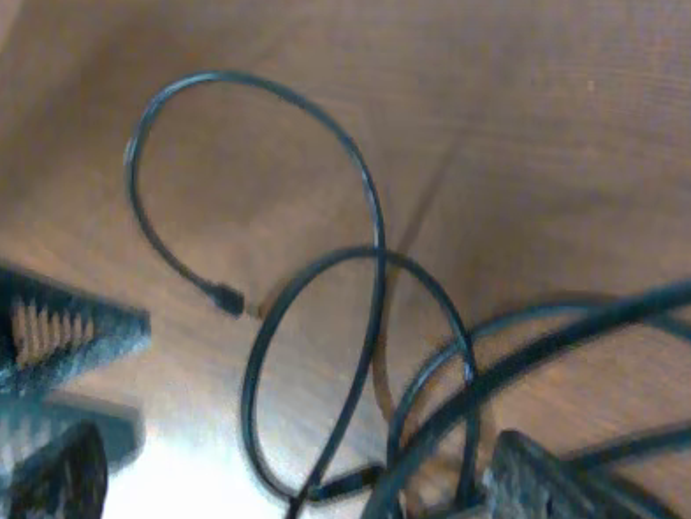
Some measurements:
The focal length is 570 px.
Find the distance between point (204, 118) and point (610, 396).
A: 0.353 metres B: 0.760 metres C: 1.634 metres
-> A
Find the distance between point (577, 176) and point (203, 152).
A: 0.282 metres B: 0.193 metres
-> A
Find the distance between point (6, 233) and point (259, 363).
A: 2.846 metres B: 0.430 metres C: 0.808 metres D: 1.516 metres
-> B
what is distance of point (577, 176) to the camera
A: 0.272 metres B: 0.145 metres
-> A
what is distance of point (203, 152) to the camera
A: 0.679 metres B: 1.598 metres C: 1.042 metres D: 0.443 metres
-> D
